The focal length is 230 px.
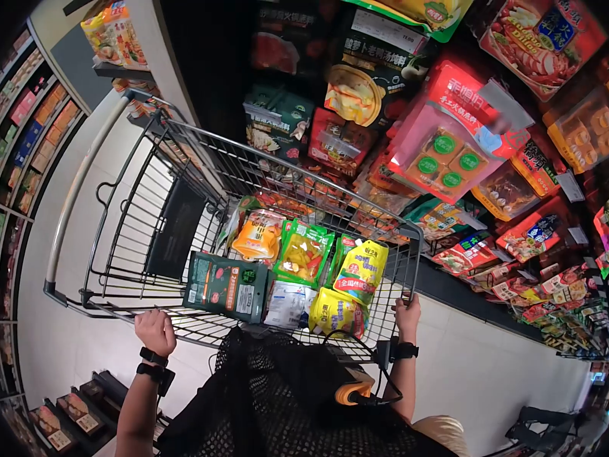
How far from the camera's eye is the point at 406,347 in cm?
42.2

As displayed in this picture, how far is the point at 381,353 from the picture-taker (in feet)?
1.458

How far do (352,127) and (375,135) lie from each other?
0.214 ft

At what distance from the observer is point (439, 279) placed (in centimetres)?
118.4

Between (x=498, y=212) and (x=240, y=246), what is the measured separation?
2.489 feet

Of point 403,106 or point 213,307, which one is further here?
point 213,307

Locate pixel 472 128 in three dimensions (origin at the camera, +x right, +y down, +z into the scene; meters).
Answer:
(0.282, -0.172, 0.293)

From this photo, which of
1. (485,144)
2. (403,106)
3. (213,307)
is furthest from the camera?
(213,307)

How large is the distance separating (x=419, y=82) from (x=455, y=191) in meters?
0.235

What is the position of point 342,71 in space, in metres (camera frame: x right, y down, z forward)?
(0.073, -0.314, 0.387)

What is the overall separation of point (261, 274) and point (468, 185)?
1.991ft

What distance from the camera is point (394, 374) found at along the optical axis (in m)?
0.400

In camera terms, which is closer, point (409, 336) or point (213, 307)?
point (409, 336)

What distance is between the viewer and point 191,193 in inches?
23.87

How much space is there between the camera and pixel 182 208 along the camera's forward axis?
0.583m

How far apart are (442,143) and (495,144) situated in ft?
0.352

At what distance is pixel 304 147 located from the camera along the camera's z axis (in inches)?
30.62

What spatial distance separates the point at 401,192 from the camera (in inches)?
24.24

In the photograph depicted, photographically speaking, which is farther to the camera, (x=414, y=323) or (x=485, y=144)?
(x=414, y=323)

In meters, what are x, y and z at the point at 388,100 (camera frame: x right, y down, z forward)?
(0.171, -0.267, 0.410)

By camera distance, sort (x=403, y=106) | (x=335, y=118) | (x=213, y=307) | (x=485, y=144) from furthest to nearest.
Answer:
(x=213, y=307) > (x=335, y=118) > (x=403, y=106) > (x=485, y=144)

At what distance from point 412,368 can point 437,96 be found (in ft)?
1.693

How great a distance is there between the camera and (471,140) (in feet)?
1.027
